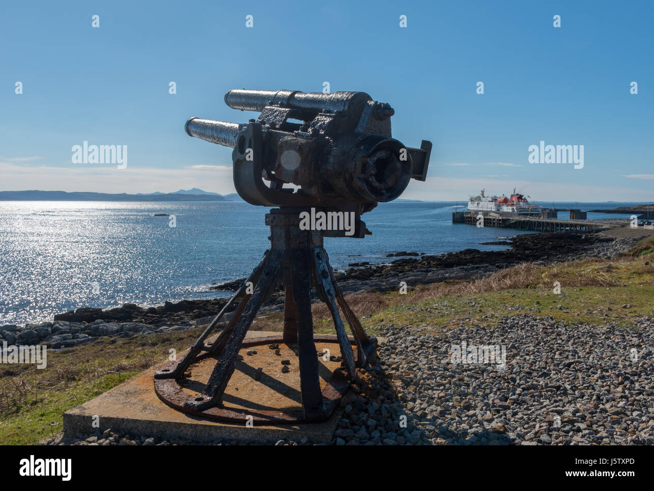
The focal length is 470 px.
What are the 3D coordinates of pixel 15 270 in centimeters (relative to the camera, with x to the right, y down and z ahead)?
(-2791, 225, 4234)

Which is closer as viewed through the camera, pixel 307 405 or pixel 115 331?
pixel 307 405

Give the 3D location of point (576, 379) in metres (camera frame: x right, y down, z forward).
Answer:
(3.32, 1.78, 6.29)

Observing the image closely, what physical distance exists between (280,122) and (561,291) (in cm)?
1074

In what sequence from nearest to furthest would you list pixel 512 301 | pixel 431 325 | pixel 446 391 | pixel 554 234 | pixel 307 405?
pixel 307 405 < pixel 446 391 < pixel 431 325 < pixel 512 301 < pixel 554 234

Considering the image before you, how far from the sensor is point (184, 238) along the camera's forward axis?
245 feet

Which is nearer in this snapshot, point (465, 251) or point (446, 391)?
point (446, 391)

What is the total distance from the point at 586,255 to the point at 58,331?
132ft

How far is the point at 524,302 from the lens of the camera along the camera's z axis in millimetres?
11563

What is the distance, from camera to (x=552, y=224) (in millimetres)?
77252

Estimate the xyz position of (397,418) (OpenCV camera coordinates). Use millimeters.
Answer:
(778, 1906, 5215)

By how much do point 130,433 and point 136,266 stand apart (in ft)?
140

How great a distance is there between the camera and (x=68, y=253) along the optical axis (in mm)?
57030

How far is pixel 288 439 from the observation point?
459cm

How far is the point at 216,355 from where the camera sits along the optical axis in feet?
23.0

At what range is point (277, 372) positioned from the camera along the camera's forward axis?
640 centimetres

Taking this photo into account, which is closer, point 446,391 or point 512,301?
point 446,391

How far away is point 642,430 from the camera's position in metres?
4.83

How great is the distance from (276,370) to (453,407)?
239 centimetres

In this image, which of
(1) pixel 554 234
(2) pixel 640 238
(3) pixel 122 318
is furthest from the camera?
(1) pixel 554 234

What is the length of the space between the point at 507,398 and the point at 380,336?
3367 millimetres

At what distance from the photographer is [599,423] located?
16.4 feet

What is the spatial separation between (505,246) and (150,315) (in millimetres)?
45883
